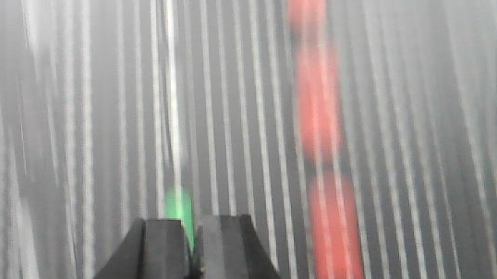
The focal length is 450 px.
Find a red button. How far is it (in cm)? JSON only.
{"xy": [329, 258], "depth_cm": 37.9}
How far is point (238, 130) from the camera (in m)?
0.418
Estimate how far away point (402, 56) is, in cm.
43.5
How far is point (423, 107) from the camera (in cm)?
42.6
